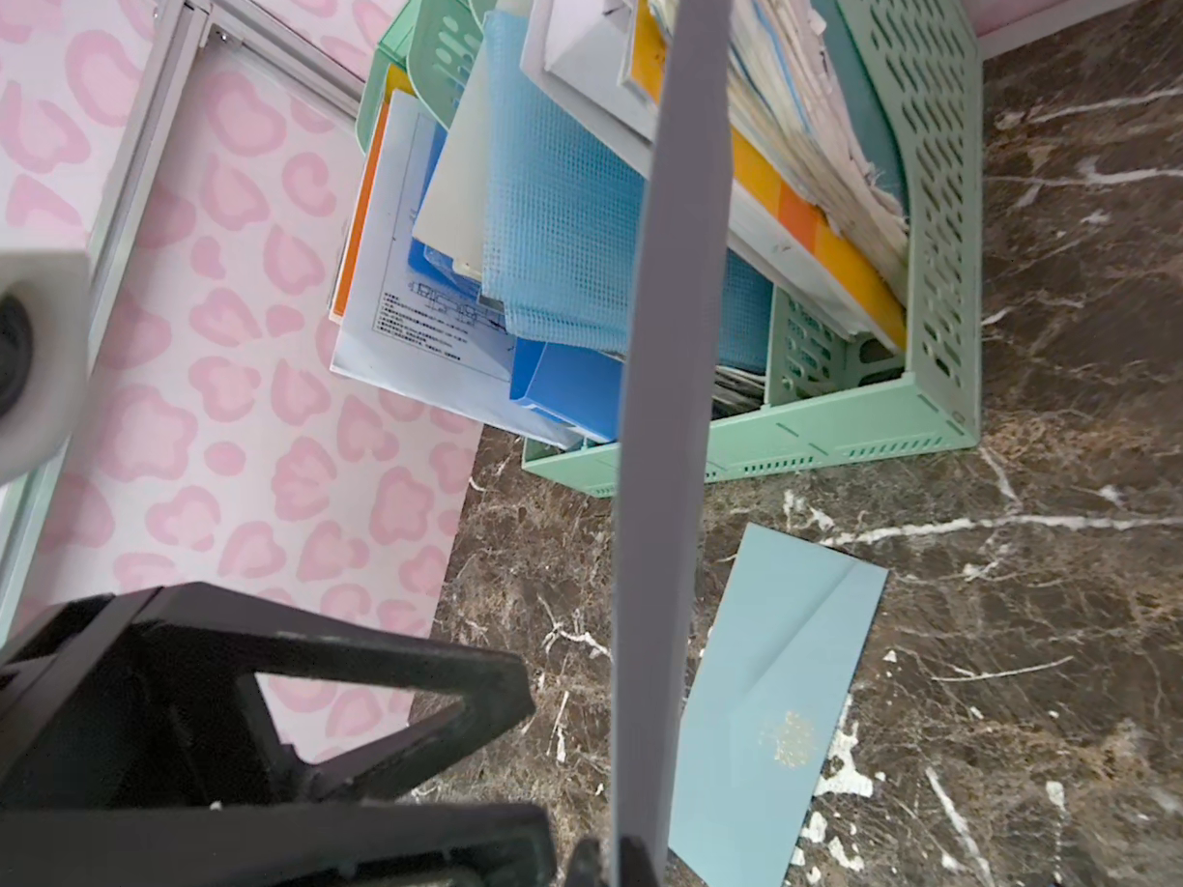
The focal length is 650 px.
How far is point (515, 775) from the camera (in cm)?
60.0
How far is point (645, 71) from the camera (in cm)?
23.3
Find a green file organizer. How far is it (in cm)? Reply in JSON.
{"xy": [858, 405], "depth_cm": 34.1}
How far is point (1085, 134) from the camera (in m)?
0.366
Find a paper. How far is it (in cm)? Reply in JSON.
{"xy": [800, 598], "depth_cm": 42.8}
